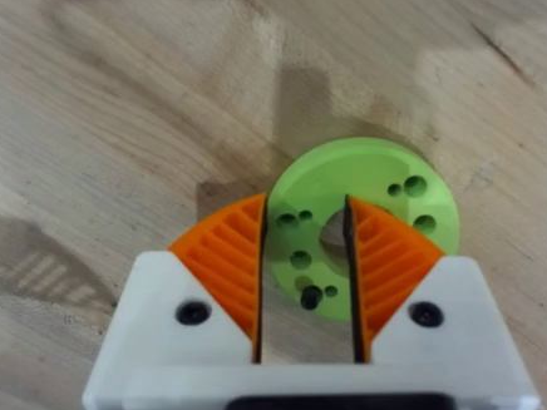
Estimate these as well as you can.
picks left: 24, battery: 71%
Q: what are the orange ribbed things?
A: they're the fingers of the gripper.
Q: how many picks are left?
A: 24 picks
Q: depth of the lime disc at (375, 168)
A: roughly 19.7cm
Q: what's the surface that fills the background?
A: it's a wooden surface with visible grain.
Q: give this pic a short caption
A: gripper reaching over a green disc with holes
